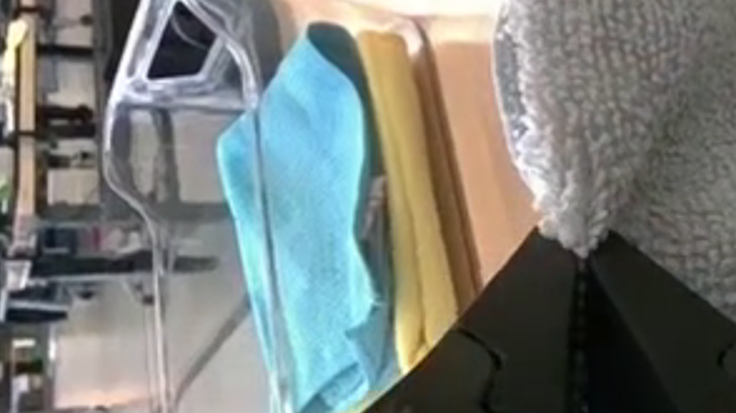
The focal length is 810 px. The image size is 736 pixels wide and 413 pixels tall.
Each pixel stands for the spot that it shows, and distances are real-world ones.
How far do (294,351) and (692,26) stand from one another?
1.003 ft

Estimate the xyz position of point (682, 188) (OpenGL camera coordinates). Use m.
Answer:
(0.042, 0.002, -0.103)

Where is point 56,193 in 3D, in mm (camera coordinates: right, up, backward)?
(-1240, 65, -3571)

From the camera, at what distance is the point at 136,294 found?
14.160 ft

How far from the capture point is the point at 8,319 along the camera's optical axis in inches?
160.48

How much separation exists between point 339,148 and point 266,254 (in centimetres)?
8.6

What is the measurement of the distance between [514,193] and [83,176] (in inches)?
139.64

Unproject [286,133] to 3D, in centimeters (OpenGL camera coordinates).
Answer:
(-3.5, 3.3, -37.5)

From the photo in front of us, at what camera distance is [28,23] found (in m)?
3.66

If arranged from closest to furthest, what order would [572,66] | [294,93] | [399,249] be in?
1. [572,66]
2. [399,249]
3. [294,93]

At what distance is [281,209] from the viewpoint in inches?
15.17

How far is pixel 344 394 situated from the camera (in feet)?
1.17

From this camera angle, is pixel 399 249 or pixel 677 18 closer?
pixel 677 18

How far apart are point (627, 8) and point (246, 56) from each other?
25.9 centimetres

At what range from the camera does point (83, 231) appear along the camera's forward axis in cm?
372.7

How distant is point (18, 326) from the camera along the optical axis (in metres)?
4.13

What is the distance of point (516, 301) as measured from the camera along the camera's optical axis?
79 mm

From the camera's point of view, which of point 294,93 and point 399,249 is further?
point 294,93

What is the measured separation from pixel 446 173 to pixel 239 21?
0.344ft

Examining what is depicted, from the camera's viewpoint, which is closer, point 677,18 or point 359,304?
point 677,18

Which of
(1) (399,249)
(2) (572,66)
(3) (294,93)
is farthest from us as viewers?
(3) (294,93)

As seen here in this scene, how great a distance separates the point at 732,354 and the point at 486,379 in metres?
0.02

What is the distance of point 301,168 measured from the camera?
1.206 feet
